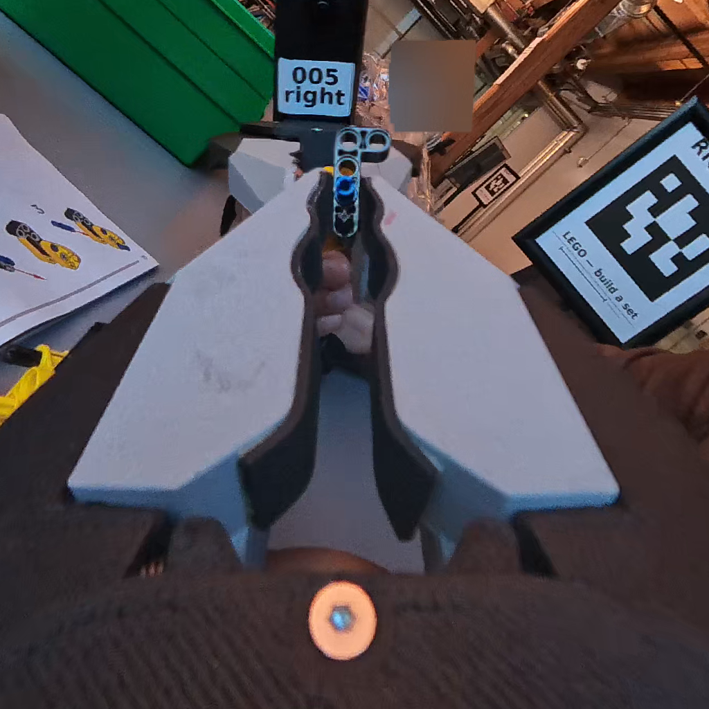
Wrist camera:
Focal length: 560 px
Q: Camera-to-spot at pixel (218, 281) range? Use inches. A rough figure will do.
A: 4 inches
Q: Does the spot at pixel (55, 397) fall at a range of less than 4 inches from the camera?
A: Yes
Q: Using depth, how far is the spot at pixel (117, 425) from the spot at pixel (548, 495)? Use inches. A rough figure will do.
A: 2 inches
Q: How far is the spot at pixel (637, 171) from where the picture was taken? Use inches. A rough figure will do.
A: 30 inches
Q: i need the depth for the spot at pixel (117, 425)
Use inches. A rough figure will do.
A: 3 inches
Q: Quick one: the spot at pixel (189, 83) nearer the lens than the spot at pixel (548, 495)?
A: No
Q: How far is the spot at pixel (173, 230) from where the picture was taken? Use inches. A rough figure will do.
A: 12 inches
